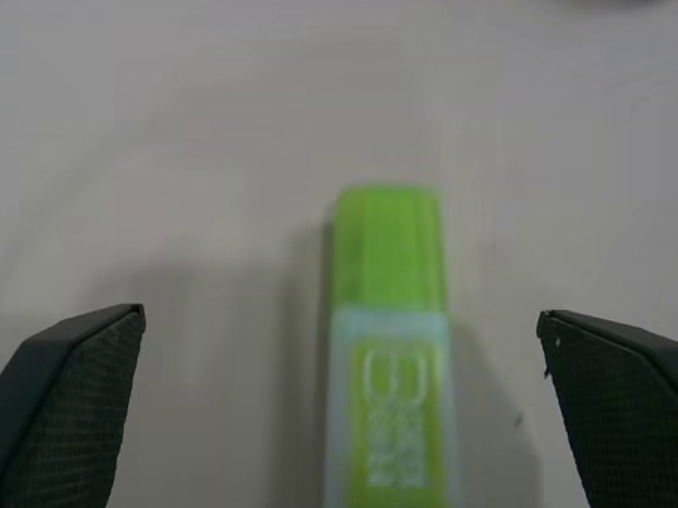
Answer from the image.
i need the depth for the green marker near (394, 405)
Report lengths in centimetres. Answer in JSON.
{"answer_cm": 10.7}
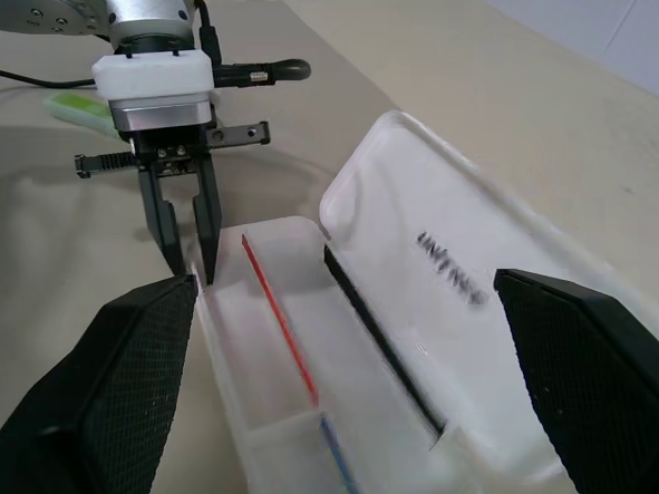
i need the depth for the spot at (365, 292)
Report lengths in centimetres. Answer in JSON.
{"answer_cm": 26.1}
